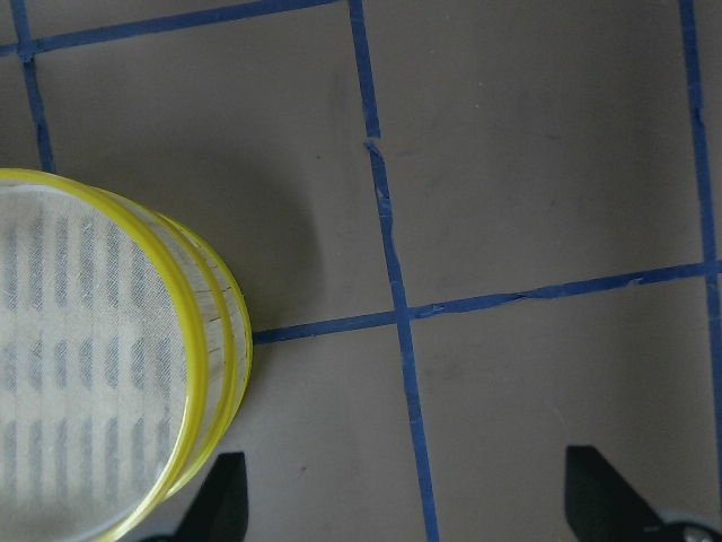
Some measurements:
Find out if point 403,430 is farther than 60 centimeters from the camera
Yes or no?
No.

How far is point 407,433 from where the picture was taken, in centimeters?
About 41.2 centimeters.

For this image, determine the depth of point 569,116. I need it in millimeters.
About 385 millimeters.

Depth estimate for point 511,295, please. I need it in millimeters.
About 397 millimeters.

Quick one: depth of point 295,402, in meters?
About 0.410 meters.

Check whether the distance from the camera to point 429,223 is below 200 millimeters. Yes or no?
No.

